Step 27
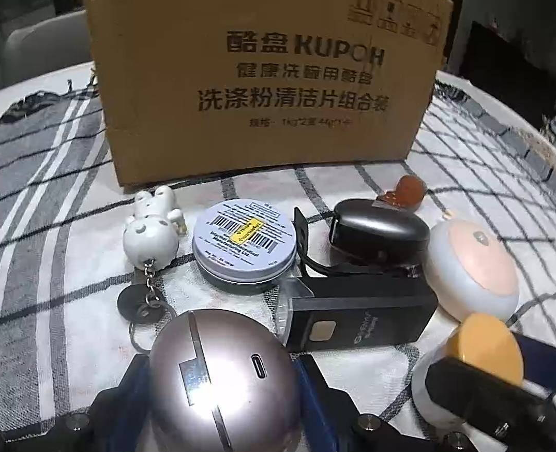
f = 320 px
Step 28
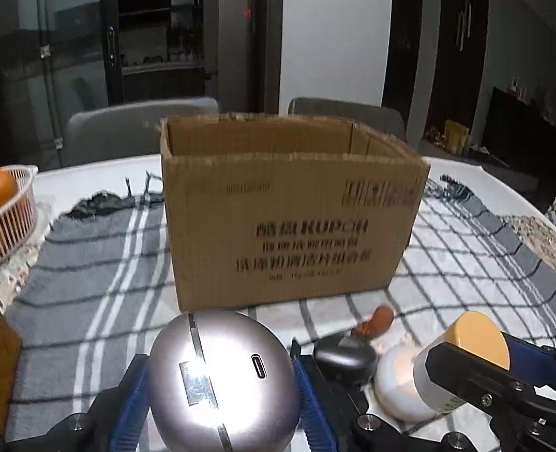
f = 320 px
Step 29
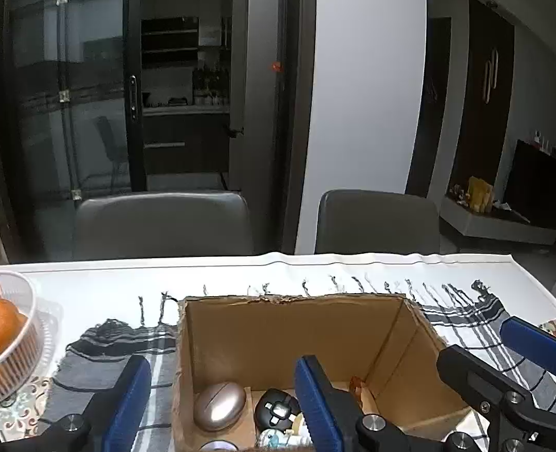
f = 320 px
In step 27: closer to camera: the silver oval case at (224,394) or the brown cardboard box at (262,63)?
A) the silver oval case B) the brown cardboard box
A
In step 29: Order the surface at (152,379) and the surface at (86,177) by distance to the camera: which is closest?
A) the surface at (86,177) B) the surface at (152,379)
B
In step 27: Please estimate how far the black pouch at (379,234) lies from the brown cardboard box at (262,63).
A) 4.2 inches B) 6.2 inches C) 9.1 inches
A
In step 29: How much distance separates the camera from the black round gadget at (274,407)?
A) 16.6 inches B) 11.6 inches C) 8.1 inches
B
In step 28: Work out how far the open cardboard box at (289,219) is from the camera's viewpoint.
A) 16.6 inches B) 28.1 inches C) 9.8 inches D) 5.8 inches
C
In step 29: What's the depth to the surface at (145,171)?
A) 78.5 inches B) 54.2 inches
B
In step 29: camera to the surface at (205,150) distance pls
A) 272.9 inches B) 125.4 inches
B
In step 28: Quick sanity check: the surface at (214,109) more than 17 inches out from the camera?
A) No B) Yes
B
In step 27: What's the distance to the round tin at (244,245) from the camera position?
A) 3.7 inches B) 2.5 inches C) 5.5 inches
C
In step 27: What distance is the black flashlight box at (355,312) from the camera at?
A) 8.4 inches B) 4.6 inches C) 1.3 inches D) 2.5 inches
B
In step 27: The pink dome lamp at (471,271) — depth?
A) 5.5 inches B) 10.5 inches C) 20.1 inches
A
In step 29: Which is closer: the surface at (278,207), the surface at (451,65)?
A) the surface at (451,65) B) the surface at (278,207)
B
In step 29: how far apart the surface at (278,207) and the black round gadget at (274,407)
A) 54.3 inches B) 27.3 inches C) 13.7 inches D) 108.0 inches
A
